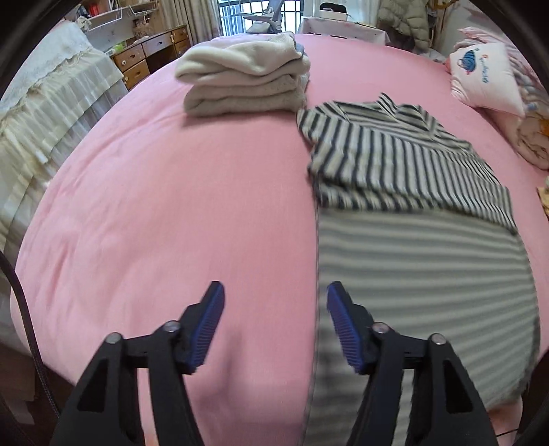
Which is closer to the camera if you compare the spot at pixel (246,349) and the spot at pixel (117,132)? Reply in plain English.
The spot at pixel (246,349) is closest.
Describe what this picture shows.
Two black gripper jaws are held above a bed with a pink cover, where a striped garment is spread out with its upper part folded over, near a stack of folded light-coloured cloth and a pillow.
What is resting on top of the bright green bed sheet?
The sheet is pink rather than green, and it has a striped garment, a folded blanket and a pillow on it.
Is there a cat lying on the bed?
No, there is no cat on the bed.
